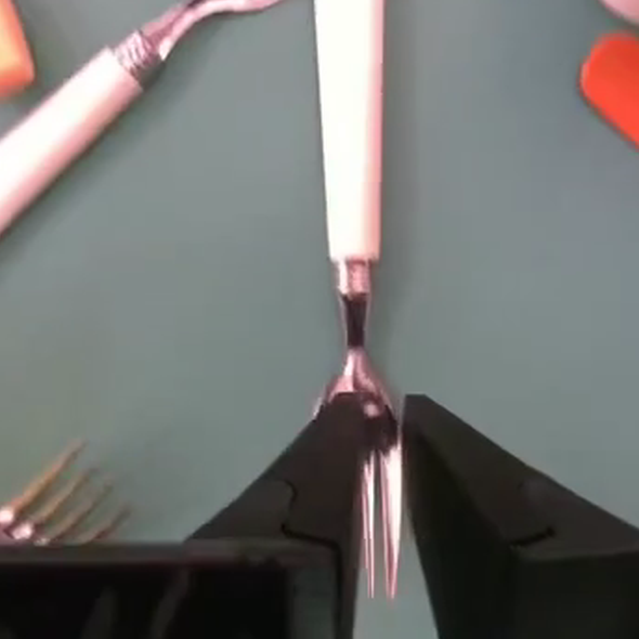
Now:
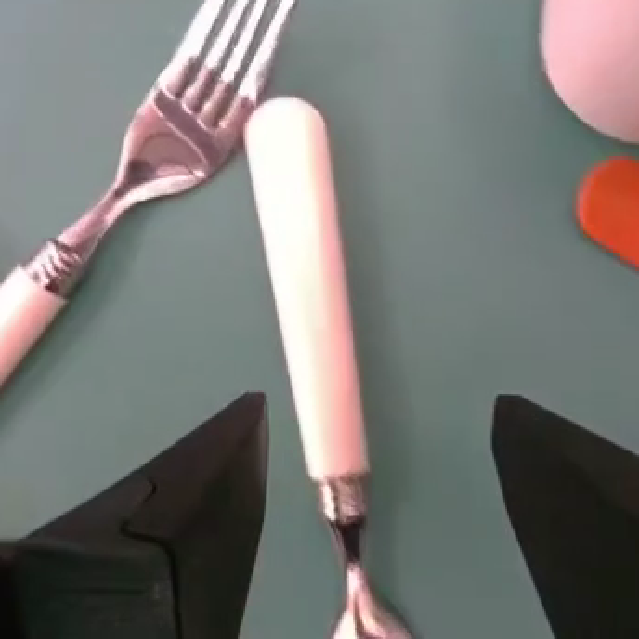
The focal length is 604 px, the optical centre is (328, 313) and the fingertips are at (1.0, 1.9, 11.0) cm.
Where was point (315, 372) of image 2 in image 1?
[346, 157]
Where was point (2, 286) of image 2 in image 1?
[92, 63]
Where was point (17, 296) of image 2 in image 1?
[104, 74]
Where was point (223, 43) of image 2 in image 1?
out of view
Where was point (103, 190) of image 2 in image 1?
out of view
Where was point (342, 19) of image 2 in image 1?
out of view
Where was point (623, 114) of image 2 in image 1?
out of view
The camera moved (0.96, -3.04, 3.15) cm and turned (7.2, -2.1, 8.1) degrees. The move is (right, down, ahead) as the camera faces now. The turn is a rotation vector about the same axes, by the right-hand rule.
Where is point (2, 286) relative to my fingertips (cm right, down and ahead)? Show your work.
Same point in image 1: (92, 63)
Lens distortion: small
With the camera's turn undone = (92, 63) rotated by (-7.2, 2.1, -8.1) degrees = (100, 182)
Disparity in y = 182 − 286 = -104 px
Pixels from centre = 182 − 313 = -131 px
Depth = (focal length × move down − pixels from centre × move ahead) / disparity = (604 × (-3.04) − (-131) × 3.15) / (-104) = (-1836.16 − (-412.65)) / (-104) = -1423.51 / (-104) = 13.7 cm
Right of the camera = (x − centre x) × depth / focal length = (2 − 328) × 13.7 / 604 = -7.4 cm
Down from the camera = (y − centre y) × depth / focal length = (286 − 313) × 13.7 / 604 = -0.6 cm
Offset = (right, down, depth) − fingertips = (-7.4, -0.6, 13.7) − (1.0, 1.9, 11.0) = (-8.4, -2.5, 2.7) cm
If I closed now, would that point be between the fingertips? no
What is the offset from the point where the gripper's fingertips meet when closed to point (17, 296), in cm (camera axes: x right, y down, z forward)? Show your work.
Same point in image 1: (104, 74)
Lens distortion: small
With the camera's turn undone = (104, 74) rotated by (-7.2, 2.1, -8.1) degrees = (112, 191)
Disparity in y = 191 − 296 = -105 px
Pixels from centre = 191 − 313 = -122 px
Depth = (focal length × move down − pixels from centre × move ahead) / disparity = (604 × (-3.04) − (-122) × 3.15) / (-105) = (-1836.16 − (-384.3)) / (-105) = -1451.86 / (-105) = 13.8 cm
Right of the camera = (x − centre x) × depth / focal length = (17 − 328) × 13.8 / 604 = -7.1 cm
Down from the camera = (y − centre y) × depth / focal length = (296 − 313) × 13.8 / 604 = -0.4 cm
Offset = (right, down, depth) − fingertips = (-7.1, -0.4, 13.8) − (1.0, 1.9, 11.0) = (-8.1, -2.3, 2.8) cm
If I closed now, would that point be between the fingertips? no
